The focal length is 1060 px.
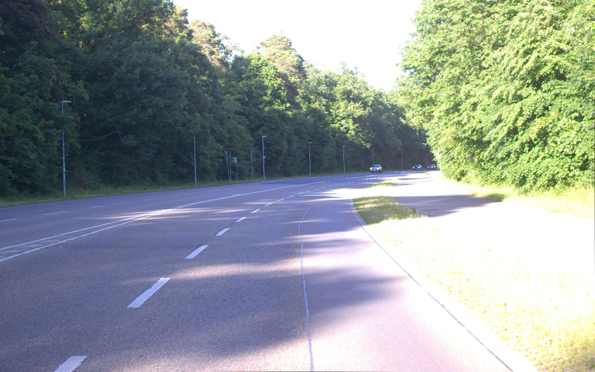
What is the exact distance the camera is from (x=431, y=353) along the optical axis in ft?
28.4

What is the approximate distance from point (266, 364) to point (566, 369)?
2.26 metres

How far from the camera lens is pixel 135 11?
6982cm

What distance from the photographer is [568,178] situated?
3942 cm

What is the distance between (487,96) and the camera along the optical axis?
5035 cm

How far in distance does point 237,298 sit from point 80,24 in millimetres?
61122

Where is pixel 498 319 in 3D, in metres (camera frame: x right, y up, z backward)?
(2.01, -1.35, -10.54)

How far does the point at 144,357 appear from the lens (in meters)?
8.31

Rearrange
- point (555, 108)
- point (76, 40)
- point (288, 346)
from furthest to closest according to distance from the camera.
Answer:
point (76, 40) > point (555, 108) > point (288, 346)

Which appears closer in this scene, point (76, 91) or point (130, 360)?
point (130, 360)

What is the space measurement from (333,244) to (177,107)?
59346mm

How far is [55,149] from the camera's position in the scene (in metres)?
56.9

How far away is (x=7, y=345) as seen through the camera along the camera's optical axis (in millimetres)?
8919

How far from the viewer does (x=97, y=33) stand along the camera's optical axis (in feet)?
228

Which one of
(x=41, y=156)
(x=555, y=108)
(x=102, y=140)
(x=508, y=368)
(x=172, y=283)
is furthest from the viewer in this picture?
(x=102, y=140)

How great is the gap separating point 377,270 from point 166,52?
2347 inches

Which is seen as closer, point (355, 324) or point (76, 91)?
point (355, 324)

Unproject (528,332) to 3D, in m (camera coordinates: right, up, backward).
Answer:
(2.13, -1.36, -9.69)

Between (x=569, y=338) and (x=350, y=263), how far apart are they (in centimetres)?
736

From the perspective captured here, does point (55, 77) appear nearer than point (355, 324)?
No

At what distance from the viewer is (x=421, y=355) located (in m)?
8.58

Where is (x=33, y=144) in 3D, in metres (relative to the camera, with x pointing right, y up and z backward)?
(-13.38, 1.90, -54.26)

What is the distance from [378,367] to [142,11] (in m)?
64.0
